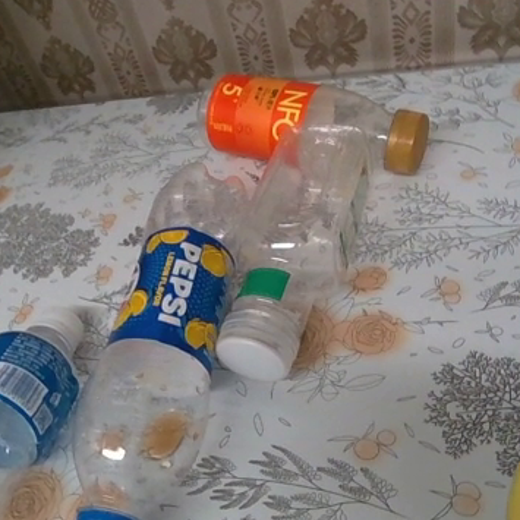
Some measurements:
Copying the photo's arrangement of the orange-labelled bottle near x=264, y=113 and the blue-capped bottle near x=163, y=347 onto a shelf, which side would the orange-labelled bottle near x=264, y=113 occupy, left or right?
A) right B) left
A)
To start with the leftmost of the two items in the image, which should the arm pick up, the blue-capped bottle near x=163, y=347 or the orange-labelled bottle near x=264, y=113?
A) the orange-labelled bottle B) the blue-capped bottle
B)
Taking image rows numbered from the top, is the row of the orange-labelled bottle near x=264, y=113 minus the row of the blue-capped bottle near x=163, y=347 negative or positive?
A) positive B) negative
B)
